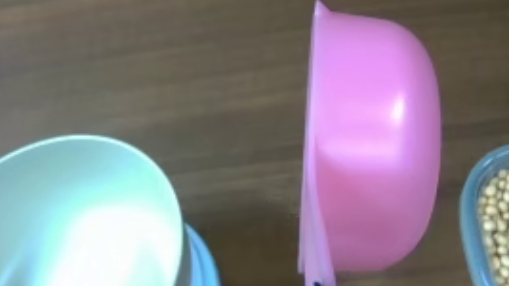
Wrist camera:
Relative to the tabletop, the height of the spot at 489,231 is seven centimetres.
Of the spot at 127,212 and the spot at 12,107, the spot at 12,107 is lower.
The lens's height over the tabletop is forty-one centimetres.
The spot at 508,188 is seven centimetres above the tabletop.
